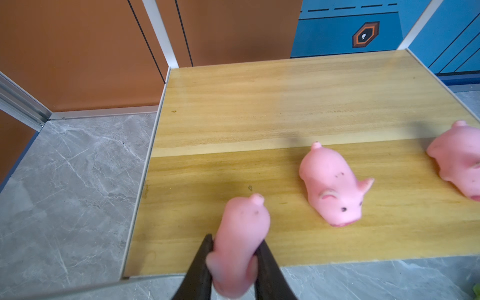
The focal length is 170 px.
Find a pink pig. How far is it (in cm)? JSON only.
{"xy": [232, 261], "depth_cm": 7.5}
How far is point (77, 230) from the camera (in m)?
0.272
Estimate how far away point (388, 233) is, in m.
0.108
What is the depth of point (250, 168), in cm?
13.5
